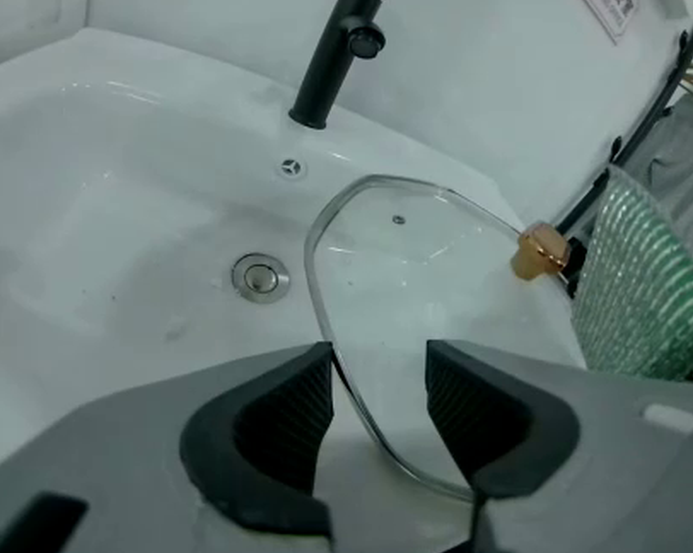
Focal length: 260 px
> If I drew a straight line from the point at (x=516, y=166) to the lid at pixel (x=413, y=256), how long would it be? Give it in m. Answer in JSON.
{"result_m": 0.301}
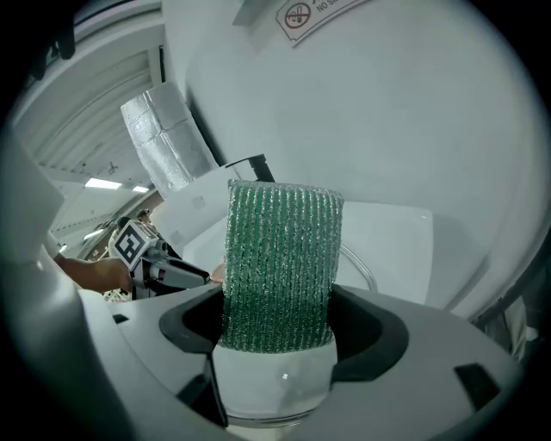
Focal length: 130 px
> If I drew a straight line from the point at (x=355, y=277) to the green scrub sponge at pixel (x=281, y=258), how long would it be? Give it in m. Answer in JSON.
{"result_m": 0.126}
